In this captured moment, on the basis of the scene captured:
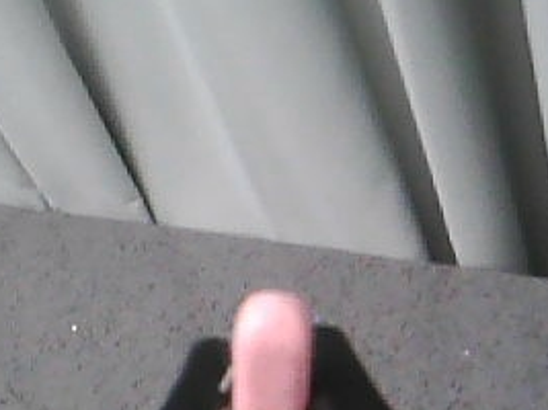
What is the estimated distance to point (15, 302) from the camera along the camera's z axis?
0.636 metres

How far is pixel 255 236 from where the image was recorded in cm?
62.5

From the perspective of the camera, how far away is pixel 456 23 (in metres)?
0.478

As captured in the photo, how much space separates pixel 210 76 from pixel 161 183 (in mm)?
118

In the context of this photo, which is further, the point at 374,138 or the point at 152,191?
the point at 152,191

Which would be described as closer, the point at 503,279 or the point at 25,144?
the point at 503,279

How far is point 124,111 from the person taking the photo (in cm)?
62.6

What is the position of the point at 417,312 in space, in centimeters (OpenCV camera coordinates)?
(7.5, 5.6, 53.1)

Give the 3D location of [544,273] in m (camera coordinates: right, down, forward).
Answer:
(0.150, 0.038, 0.566)

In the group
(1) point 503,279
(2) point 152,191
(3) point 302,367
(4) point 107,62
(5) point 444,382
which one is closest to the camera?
(3) point 302,367

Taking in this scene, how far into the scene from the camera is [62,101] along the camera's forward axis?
2.041ft

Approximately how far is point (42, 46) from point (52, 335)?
6.77 inches

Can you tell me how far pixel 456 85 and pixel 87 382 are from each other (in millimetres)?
254

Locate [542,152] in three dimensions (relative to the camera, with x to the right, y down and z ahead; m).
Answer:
(0.136, -0.027, 0.515)

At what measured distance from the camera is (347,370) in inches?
4.07

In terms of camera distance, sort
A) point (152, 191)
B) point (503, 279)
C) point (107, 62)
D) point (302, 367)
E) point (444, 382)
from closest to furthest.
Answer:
point (302, 367) < point (444, 382) < point (503, 279) < point (107, 62) < point (152, 191)

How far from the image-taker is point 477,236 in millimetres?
545

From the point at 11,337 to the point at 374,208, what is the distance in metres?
0.230

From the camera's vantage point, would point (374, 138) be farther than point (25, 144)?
No

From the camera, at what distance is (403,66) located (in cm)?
49.3

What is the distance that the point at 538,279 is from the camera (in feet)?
1.731

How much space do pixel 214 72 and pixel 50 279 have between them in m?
0.189

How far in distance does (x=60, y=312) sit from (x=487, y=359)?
0.261 m
